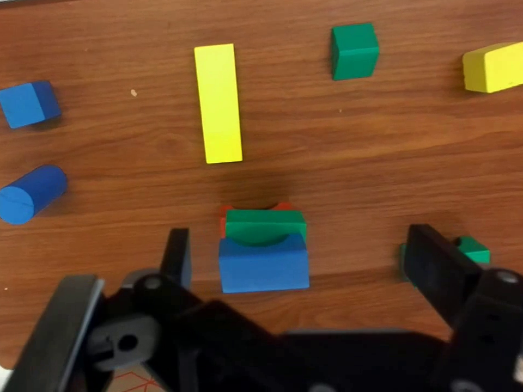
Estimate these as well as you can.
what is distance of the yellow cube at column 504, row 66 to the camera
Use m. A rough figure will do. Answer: 0.28
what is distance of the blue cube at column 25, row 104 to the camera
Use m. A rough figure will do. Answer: 0.30
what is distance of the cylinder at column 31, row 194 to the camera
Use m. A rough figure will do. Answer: 0.30
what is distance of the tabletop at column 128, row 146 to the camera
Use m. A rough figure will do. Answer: 0.34
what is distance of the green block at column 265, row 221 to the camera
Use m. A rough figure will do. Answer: 0.30
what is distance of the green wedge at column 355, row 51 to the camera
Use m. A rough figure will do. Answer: 0.29
